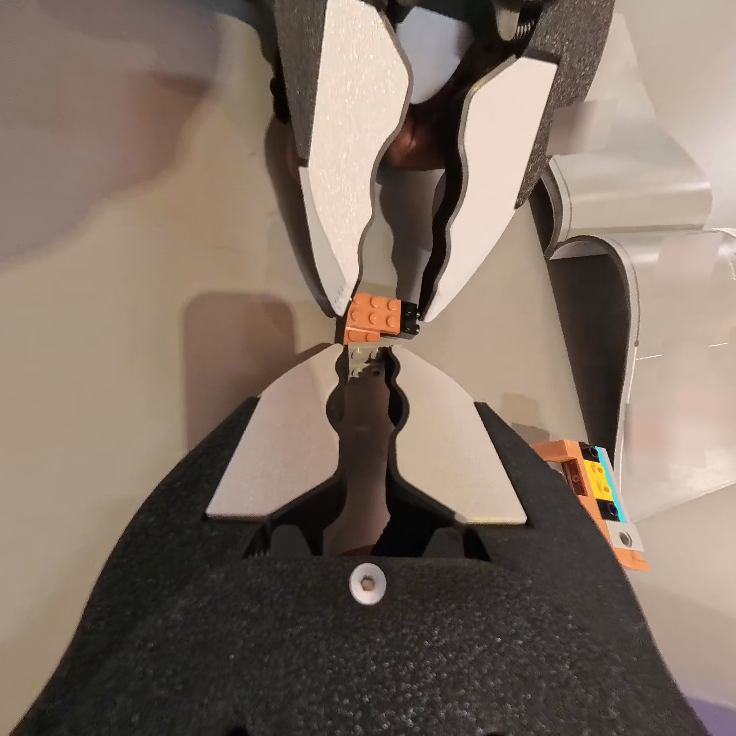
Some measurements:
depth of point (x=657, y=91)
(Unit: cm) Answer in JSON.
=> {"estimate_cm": 24.2}
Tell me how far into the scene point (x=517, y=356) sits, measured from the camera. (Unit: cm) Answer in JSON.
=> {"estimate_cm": 17.8}
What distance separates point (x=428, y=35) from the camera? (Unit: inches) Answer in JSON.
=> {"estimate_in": 4.0}
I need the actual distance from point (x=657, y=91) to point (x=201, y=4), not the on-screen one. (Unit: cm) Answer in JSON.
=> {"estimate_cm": 32.5}
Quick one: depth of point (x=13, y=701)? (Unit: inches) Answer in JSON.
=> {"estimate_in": 4.2}
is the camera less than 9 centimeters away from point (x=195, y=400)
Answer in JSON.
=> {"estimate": false}
